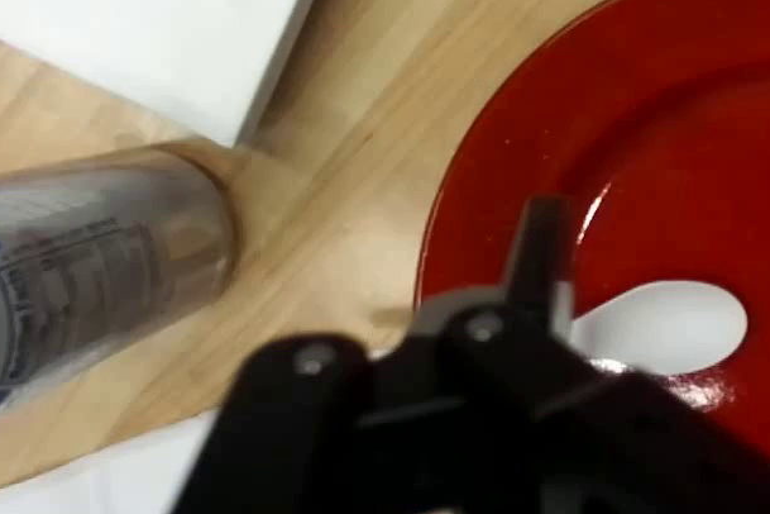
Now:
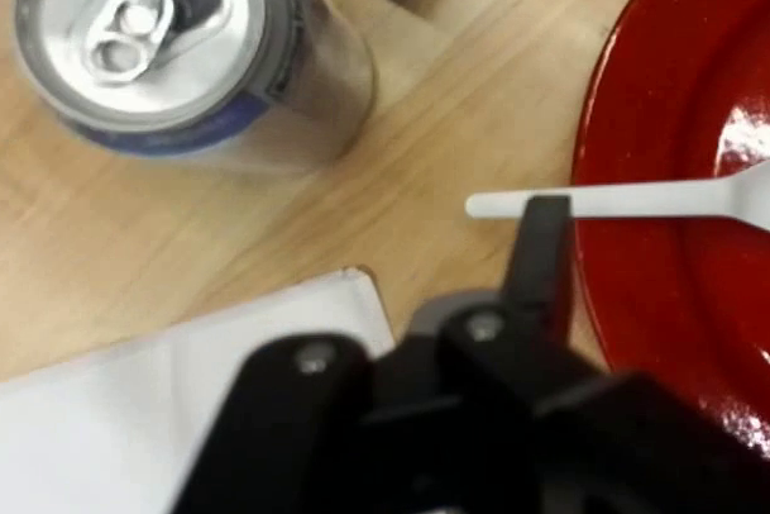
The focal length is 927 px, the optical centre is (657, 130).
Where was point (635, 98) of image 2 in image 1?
[469, 248]
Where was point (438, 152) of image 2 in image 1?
[307, 290]
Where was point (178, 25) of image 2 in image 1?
out of view
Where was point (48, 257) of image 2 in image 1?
out of view
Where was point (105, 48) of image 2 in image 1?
out of view
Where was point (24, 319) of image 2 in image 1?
out of view
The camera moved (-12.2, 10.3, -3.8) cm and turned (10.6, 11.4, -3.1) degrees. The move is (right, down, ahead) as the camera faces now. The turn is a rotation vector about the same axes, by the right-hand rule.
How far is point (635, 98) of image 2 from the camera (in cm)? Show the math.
In image 1: (469, 248)
Lens distortion: small
Corrected for the turn = (469, 248) rotated by (-10.6, -11.4, 3.1) degrees = (241, 426)
Disparity in x = 241 − 635 = -394 px
Pixels from centre = 241 − 657 = -416 px
Depth = (focal length × move right − pixels from centre × move ahead) / disparity = (927 × (-12.2) − (-416) × (-3.8)) / (-394) = (-11309.4 − 1580.8) / (-394) = -12890.2 / (-394) = 32.7 cm
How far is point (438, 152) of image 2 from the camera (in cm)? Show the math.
In image 1: (307, 290)
Lens distortion: small
Corrected for the turn = (307, 290) rotated by (-10.6, -11.4, 3.1) degrees = (34, 475)
Disparity in x = 34 − 438 = -404 px
Pixels from centre = 34 − 657 = -623 px
Depth = (focal length × move right − pixels from centre × move ahead) / disparity = (927 × (-12.2) − (-623) × (-3.8)) / (-404) = (-11309.4 − 2367.4) / (-404) = -13676.8 / (-404) = 33.9 cm
